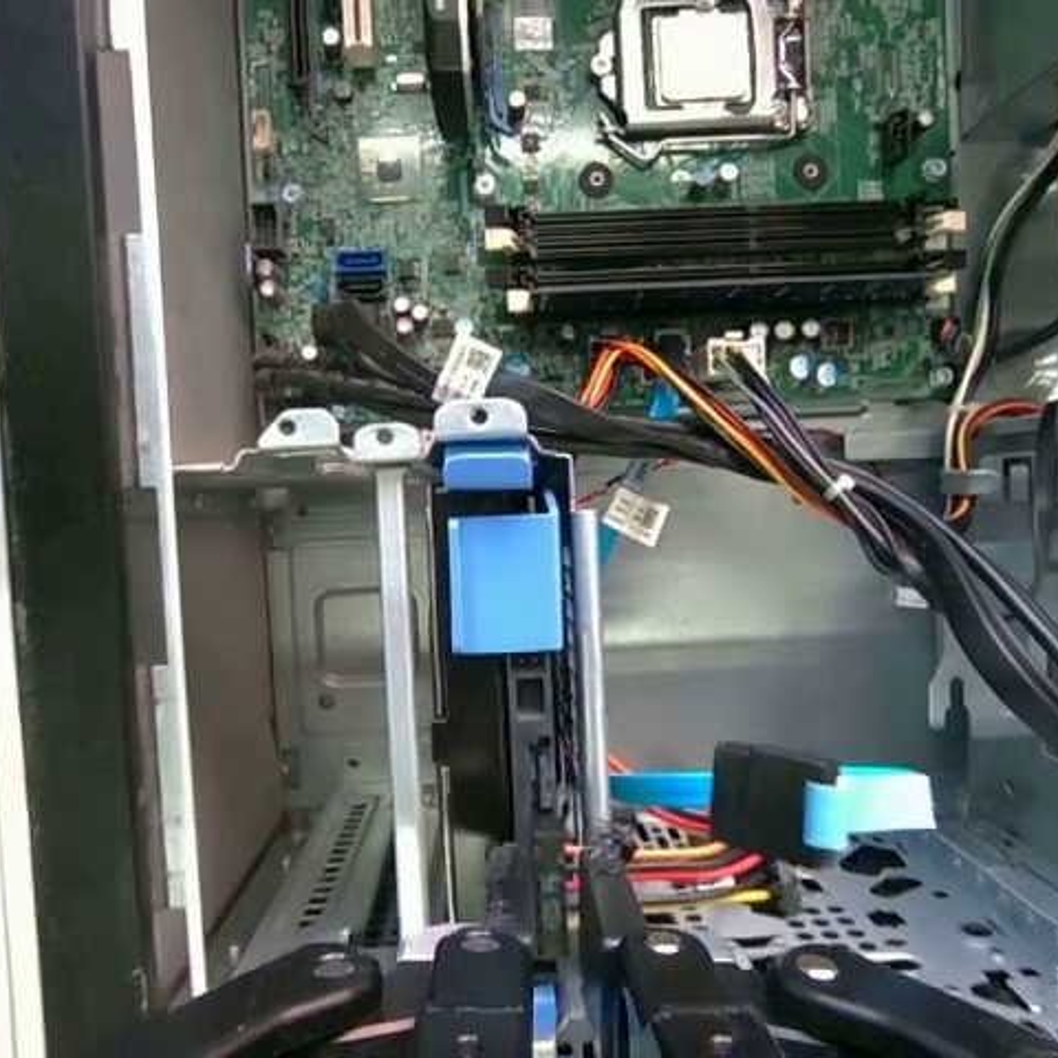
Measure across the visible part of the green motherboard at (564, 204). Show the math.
Real span ~ 23.7 cm
Opposite edges: (250, 204), (946, 204)
Apparent span = 946 - 250 = 696 px
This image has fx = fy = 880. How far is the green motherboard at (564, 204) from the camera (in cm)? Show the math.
Distance = focal length * real span / apparent span = 880 * 23.7 / 696 = 30.0 cm
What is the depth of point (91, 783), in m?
0.149
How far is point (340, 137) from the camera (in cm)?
30.0
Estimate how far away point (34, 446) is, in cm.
14.6
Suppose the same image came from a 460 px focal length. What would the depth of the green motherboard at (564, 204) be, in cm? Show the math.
Distance = focal length * real span / apparent span = 460 * 23.7 / 696 = 15.7 cm
